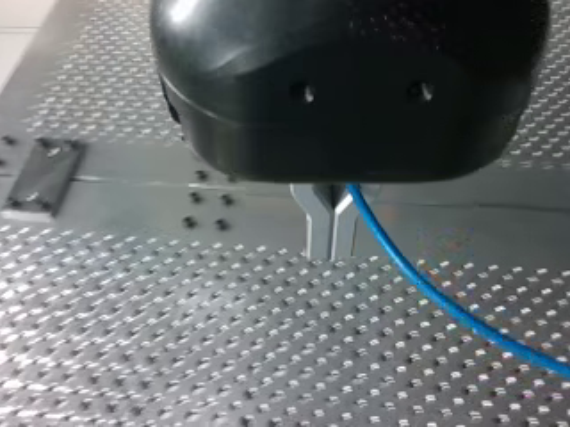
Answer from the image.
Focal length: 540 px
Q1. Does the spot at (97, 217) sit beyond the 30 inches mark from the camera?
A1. Nope.

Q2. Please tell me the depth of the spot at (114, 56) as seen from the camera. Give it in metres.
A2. 0.662 metres.

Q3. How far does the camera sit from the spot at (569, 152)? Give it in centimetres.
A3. 53.9 centimetres.

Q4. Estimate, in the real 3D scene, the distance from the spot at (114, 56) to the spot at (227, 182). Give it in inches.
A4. 10.0 inches.

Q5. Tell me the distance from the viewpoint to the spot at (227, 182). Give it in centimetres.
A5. 53.1 centimetres.

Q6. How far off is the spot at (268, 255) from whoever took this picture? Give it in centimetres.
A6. 47.5 centimetres.

